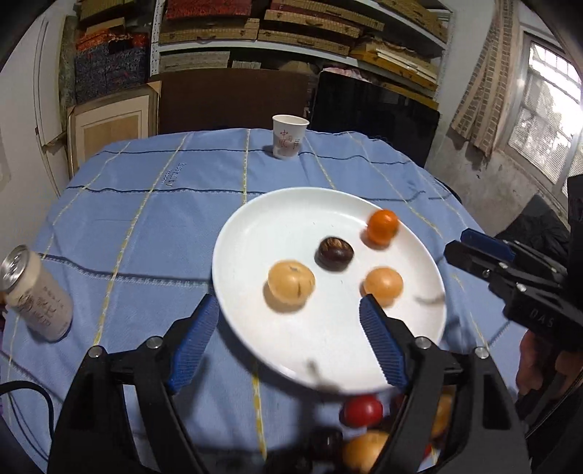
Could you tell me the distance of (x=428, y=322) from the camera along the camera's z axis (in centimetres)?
19.0

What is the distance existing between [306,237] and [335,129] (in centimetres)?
115.0

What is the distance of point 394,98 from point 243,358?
1521 mm

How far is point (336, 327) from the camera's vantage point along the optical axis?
196 millimetres

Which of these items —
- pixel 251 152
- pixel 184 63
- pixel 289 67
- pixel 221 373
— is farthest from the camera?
pixel 289 67

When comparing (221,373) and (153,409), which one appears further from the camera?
(221,373)

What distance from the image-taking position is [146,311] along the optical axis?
0.178m

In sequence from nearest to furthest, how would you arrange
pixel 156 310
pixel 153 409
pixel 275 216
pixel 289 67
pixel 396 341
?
1. pixel 153 409
2. pixel 396 341
3. pixel 156 310
4. pixel 275 216
5. pixel 289 67

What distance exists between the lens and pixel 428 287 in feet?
0.739

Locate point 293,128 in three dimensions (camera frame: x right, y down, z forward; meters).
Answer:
(0.011, -0.211, 0.389)

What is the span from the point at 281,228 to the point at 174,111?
1137mm

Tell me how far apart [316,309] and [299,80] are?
4.139 feet

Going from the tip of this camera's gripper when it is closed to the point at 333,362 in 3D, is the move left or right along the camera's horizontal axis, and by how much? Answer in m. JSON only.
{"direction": "right", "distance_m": 0.039}

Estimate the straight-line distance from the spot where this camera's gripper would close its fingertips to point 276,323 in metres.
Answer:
0.071

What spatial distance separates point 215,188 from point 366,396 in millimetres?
334

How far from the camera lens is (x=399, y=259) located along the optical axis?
10.47 inches

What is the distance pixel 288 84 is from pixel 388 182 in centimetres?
96.2

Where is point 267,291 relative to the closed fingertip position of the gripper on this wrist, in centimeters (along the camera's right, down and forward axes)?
(-1.9, 1.5, 8.0)

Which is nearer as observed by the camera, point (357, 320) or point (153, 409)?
point (153, 409)

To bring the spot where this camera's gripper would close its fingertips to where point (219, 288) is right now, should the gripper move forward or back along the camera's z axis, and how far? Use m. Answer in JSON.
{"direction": "forward", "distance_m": 0.041}

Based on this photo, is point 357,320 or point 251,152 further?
point 251,152

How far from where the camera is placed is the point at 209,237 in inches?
10.18

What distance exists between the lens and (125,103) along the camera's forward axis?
2.584 feet

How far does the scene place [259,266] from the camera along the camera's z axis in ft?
0.752

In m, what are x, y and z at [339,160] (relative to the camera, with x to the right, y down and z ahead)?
(0.120, -0.185, 0.486)

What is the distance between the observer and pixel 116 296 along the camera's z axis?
179 millimetres

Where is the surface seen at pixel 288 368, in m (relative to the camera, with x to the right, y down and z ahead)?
(0.000, 0.088, 0.135)
